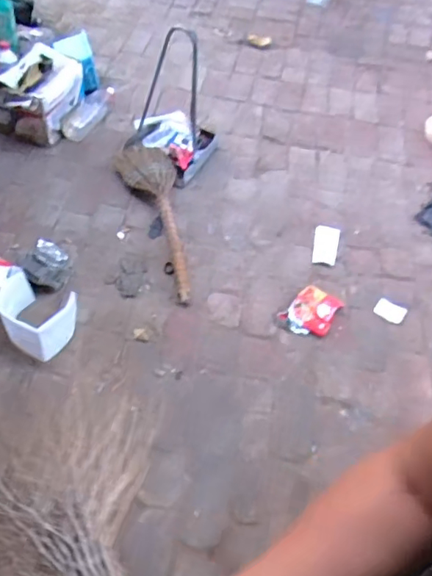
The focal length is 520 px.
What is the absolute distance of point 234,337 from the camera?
5.407ft

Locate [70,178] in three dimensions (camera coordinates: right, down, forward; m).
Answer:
(-0.560, -0.425, 1.954)

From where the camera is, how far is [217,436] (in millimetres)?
1470

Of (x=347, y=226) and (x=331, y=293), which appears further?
(x=347, y=226)

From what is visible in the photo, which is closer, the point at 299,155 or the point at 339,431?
the point at 339,431

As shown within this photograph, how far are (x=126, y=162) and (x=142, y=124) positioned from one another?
0.702ft

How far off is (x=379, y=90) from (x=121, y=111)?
1.20 meters

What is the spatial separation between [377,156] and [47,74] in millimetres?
1378

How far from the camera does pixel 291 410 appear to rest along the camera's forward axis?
1.53 meters

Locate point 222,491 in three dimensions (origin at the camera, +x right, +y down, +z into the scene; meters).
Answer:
(0.014, 0.531, 1.389)

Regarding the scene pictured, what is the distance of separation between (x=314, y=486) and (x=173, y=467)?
0.38 metres

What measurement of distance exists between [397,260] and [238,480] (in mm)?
946

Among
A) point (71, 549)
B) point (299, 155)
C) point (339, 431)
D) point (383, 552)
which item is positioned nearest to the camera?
point (383, 552)

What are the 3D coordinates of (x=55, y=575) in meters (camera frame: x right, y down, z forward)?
(-0.246, 0.439, 0.795)

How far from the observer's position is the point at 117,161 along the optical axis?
2.00 m

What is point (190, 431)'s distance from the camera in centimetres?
146.4

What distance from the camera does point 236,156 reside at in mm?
2110

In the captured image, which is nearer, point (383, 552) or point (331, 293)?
point (383, 552)

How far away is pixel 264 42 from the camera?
263.2 cm

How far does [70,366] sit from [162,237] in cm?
53.7

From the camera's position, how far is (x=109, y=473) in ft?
3.48

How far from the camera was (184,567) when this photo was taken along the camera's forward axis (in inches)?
49.85

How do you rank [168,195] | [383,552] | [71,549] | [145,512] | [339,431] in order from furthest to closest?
[168,195], [339,431], [145,512], [71,549], [383,552]
